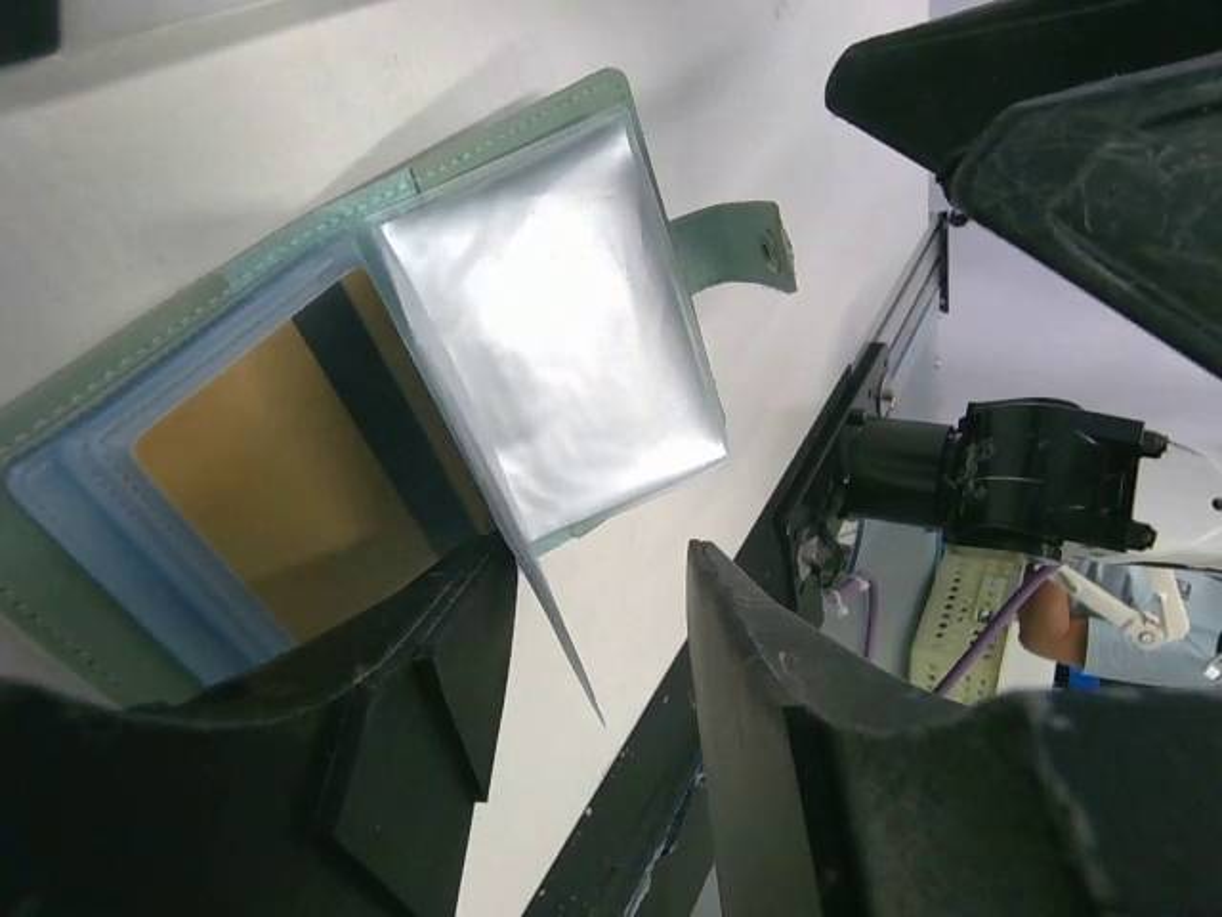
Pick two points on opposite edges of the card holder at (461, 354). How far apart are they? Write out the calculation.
Actual size: about 15.8 cm
Edges: (62, 656), (793, 282)
Apparent size = sqrt((793 - 62)^2 + (656 - 282)^2) = 821 px
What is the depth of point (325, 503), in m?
0.143
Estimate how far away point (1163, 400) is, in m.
0.635
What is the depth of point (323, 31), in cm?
13.9
